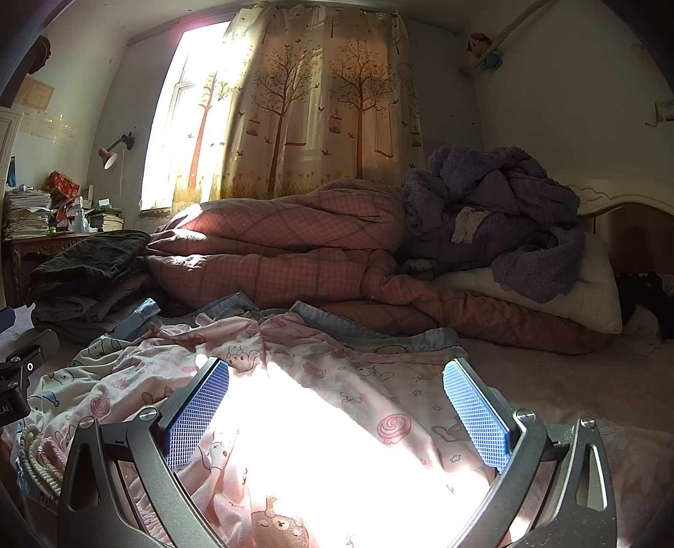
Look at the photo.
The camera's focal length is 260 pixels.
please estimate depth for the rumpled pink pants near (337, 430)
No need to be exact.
18cm

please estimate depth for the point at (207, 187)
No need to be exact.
121cm

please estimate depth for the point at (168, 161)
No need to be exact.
124cm

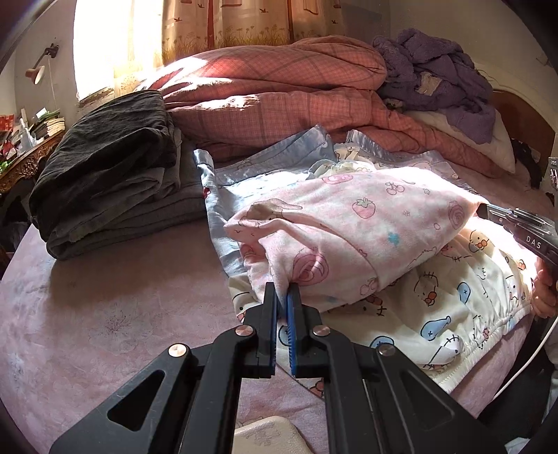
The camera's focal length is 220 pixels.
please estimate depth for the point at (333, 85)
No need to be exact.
43cm

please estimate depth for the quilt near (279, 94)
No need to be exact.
37cm

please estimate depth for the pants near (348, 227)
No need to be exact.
14cm

